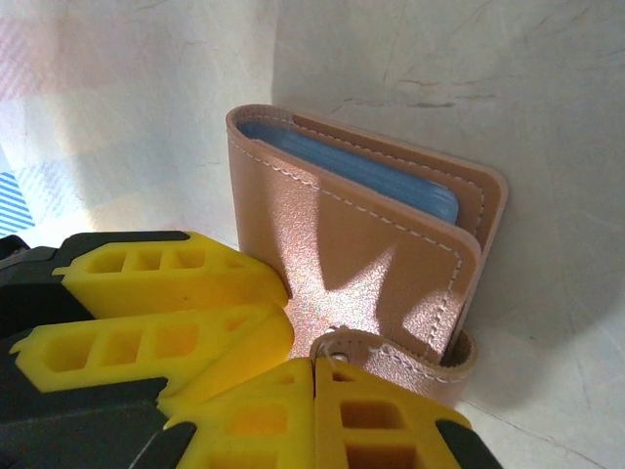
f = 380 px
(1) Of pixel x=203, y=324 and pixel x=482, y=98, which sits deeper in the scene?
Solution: pixel x=203, y=324
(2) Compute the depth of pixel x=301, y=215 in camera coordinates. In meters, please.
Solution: 0.093
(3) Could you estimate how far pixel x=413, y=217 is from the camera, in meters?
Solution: 0.072
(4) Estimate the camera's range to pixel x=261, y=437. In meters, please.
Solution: 0.059
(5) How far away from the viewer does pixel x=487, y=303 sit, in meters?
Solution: 0.090
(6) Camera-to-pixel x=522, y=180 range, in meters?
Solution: 0.074
